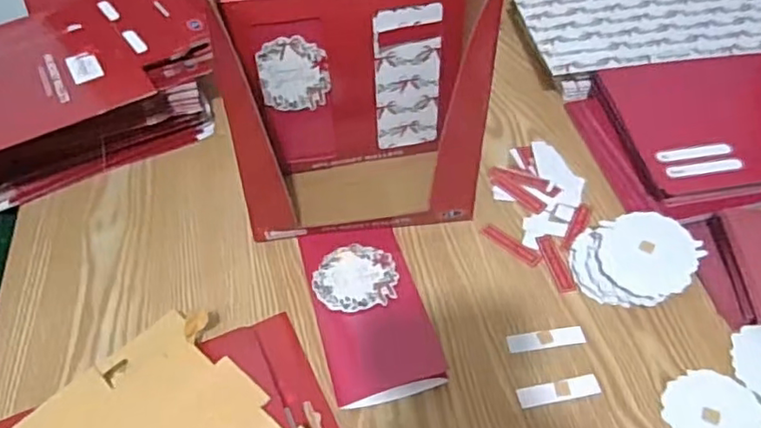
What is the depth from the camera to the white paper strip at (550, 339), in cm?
46.8
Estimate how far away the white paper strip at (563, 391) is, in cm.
44.0
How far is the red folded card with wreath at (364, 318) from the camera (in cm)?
48.7
